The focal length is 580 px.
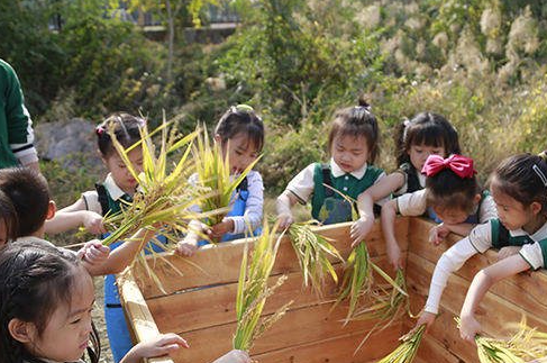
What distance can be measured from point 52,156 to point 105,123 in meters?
4.92

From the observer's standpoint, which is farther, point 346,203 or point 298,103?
point 298,103

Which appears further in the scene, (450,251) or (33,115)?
(33,115)

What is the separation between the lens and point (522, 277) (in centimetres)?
231

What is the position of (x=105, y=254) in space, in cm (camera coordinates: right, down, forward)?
(-64, 28, 231)

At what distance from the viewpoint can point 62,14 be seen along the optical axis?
9434 millimetres

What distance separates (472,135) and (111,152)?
500 cm

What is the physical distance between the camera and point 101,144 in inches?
118

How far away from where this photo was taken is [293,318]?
9.82ft

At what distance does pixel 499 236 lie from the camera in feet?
8.06

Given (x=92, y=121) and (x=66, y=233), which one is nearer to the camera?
(x=66, y=233)

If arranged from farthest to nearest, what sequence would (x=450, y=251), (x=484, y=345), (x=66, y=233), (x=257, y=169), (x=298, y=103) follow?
(x=298, y=103) → (x=257, y=169) → (x=66, y=233) → (x=450, y=251) → (x=484, y=345)

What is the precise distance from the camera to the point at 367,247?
10.2 ft

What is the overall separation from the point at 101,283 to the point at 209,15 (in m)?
8.83

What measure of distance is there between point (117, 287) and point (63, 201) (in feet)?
12.7

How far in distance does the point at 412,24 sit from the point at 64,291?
37.2 ft

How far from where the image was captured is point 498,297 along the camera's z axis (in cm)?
249

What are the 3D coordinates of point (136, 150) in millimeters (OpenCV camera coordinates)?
(-747, -169, 3322)

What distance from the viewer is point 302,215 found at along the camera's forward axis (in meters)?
5.93

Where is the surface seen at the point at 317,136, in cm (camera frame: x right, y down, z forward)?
(55, -55, 722)

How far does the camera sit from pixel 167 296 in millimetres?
2615

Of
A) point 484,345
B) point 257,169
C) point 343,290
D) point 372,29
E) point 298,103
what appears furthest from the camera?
point 372,29

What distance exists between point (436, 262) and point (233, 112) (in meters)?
1.36
